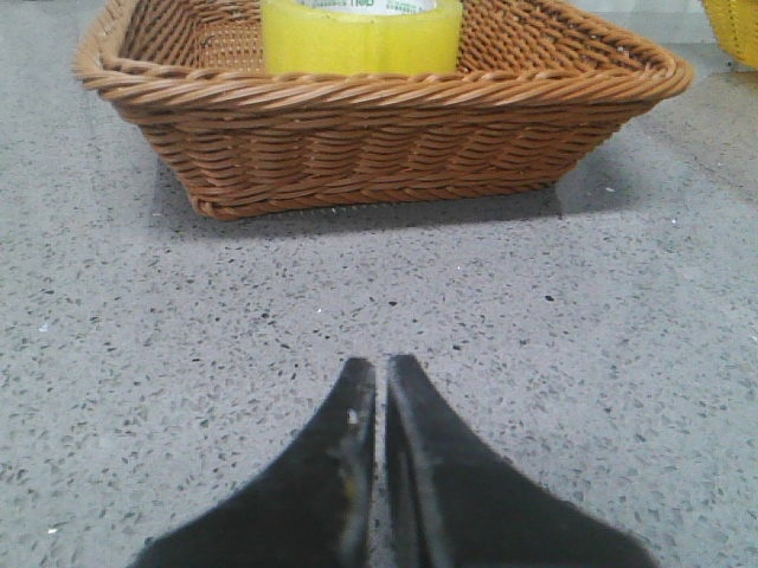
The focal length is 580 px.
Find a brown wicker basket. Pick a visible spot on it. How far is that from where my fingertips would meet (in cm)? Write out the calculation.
Where the fingertips would meet: pixel (378, 426), depth ≈ 11.6 cm
Brown wicker basket: pixel (551, 77), depth ≈ 21.8 cm
Forward = object depth − fingertip depth = 21.8 − 11.6 = 10.2 cm
Right of the fingertips ≈ 6.4 cm
Down from the fingertips ≈ -10.1 cm
Distance = √(forward² + right² + down²) = √(10.2² + 6.4² + (-10.1)²) = 15.7 cm
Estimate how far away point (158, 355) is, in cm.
18.2
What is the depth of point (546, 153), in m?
0.26
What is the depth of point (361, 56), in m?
0.29
